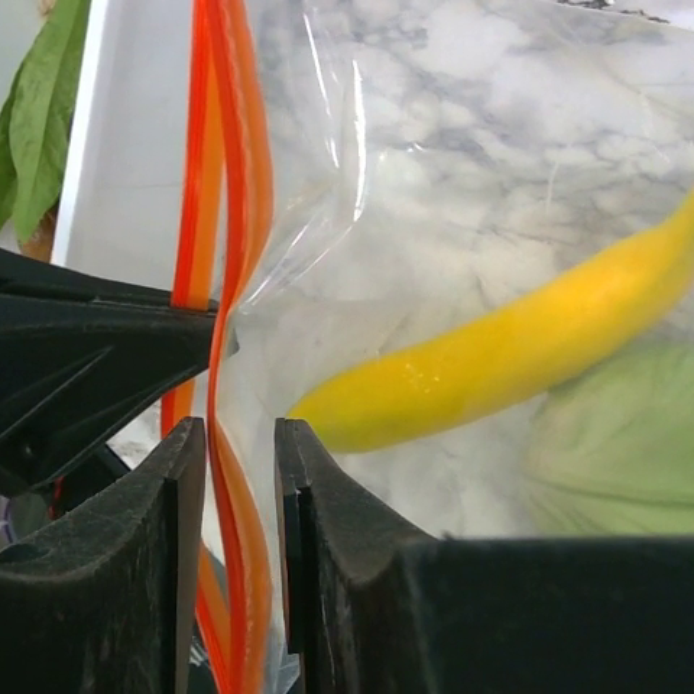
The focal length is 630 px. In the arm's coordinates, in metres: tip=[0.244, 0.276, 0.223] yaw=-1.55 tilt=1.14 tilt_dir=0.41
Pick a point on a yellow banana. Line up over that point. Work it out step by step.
Yellow banana: pixel (438, 383)
Where the gripper would land: (422, 427)
Gap right in the picture ≈ 0.006 m
Gap up in the picture ≈ 0.015 m
Picture right, in the arm's axes = (cos(yaw), sin(yaw)) = (cos(-1.55), sin(-1.55)) = (0.021, -1.000)
Picture up, in the arm's axes = (-sin(yaw), cos(yaw)) = (1.000, 0.021)
Move = gap right * picture right + gap up * picture up = 0.006 * (0.021, -1.000) + 0.015 * (1.000, 0.021) = (0.015, -0.006) m
Goal = tip + move = (0.244, 0.276) + (0.015, -0.006) = (0.259, 0.270) m
Distance to move = sqrt(0.015^2 + (-0.006)^2) = 0.016 m
Lined up to begin with (within 0.02 m)? 0.016 < 0.02, so yes
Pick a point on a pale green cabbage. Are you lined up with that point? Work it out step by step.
Pale green cabbage: pixel (677, 448)
Where the gripper would land: (422, 427)
Gap right in the picture ≈ 0.075 m
Gap up in the picture ≈ -0.008 m
Picture right, in the arm's axes = (cos(yaw), sin(yaw)) = (cos(-1.55), sin(-1.55)) = (0.021, -1.000)
Picture up, in the arm's axes = (-sin(yaw), cos(yaw)) = (1.000, 0.021)
Move = gap right * picture right + gap up * picture up = 0.075 * (0.021, -1.000) + (-0.008) * (1.000, 0.021) = (-0.006, -0.075) m
Goal = tip + move = (0.244, 0.276) + (-0.006, -0.075) = (0.238, 0.201) m
Distance to move = sqrt((-0.006)^2 + (-0.075)^2) = 0.075 m
Lined up (within 0.02 m)? 0.075 >= 0.02, so no
